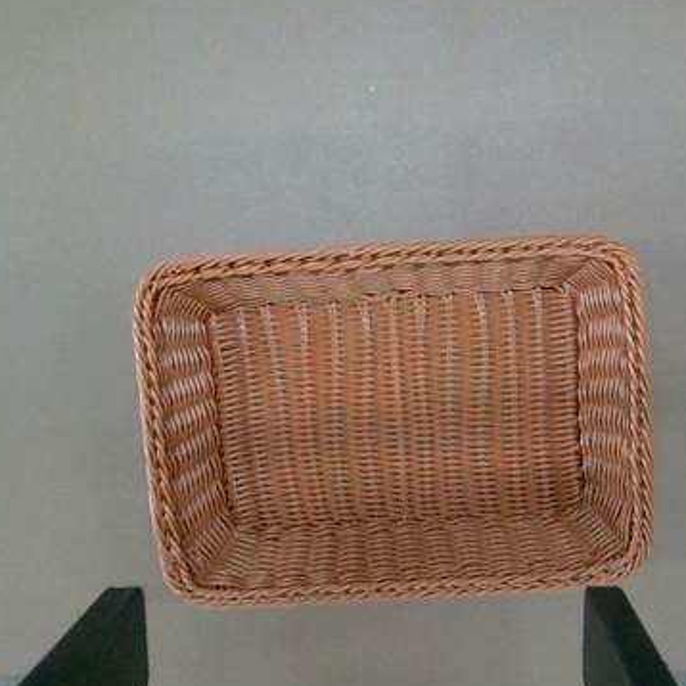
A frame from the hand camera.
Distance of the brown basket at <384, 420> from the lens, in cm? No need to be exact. 56 centimetres.
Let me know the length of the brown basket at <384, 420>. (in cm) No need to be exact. 34 centimetres.
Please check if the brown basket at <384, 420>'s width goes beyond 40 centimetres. No.
